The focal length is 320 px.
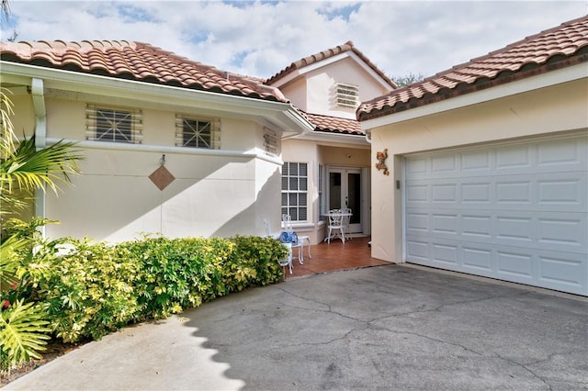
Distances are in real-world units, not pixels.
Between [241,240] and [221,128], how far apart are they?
2.43 m

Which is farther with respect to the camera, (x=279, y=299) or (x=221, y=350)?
(x=279, y=299)

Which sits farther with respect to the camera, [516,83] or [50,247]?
[516,83]

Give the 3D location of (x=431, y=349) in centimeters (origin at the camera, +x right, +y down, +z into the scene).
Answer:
(158, 177, 371)

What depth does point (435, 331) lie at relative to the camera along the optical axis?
4.20 meters

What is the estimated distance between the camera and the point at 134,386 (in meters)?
3.07

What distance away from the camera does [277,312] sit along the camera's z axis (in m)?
5.01

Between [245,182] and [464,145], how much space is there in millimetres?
4840

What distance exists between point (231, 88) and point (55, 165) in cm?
332

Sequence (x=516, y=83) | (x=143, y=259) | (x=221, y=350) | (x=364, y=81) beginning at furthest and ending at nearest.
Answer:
1. (x=364, y=81)
2. (x=516, y=83)
3. (x=143, y=259)
4. (x=221, y=350)

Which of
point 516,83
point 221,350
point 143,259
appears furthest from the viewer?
point 516,83

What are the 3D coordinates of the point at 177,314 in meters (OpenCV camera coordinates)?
(-1.80, 1.84, 4.99)

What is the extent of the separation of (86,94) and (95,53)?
116 cm

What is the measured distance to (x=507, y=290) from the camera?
19.6ft

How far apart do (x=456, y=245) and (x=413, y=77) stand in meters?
30.9

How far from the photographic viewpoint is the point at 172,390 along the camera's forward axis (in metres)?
2.99

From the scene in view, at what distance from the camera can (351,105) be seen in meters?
13.6

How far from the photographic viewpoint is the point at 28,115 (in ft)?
18.2

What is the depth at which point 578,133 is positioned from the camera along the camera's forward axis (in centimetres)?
550

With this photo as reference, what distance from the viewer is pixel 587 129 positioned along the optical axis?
533 centimetres

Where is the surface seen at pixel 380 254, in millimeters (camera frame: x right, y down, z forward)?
(2394, 1634, 8906)

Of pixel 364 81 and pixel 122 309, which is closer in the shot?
pixel 122 309

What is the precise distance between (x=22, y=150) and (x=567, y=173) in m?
8.60
